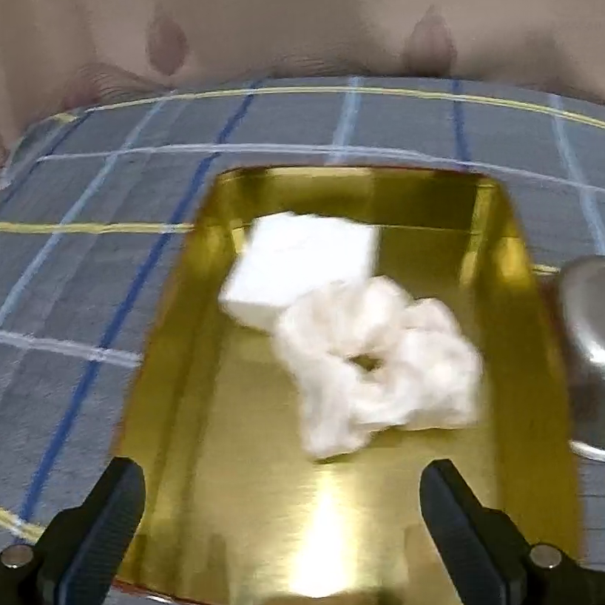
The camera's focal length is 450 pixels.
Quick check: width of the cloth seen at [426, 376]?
Best guess: 0.082m.

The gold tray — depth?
The depth is 0.182m.

